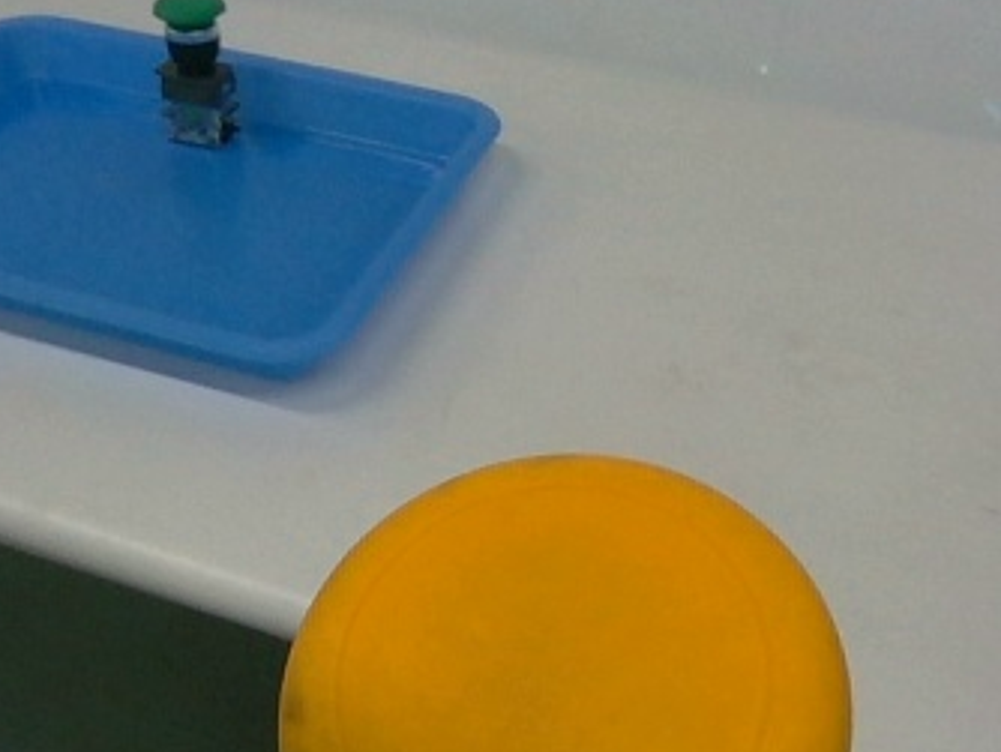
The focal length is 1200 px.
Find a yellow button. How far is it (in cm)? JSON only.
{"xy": [567, 702], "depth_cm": 7.2}
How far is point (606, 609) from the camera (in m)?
0.075
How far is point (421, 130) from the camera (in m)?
0.641
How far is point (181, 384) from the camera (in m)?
0.498
